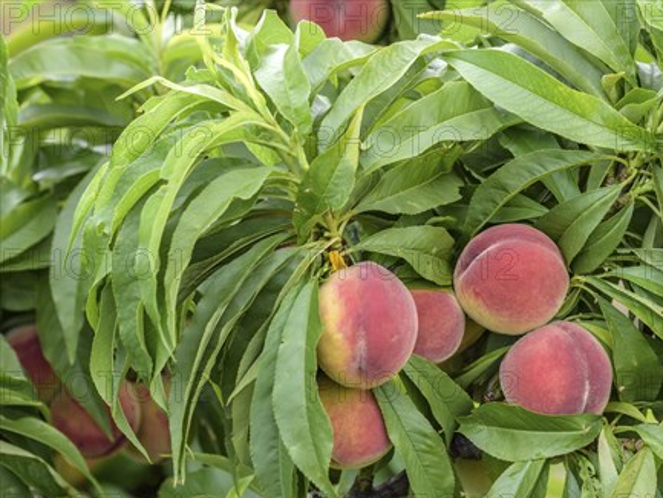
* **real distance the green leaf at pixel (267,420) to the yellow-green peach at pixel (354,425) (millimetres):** 55
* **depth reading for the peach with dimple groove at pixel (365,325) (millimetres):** 1005
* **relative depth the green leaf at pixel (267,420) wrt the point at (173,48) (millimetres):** -319
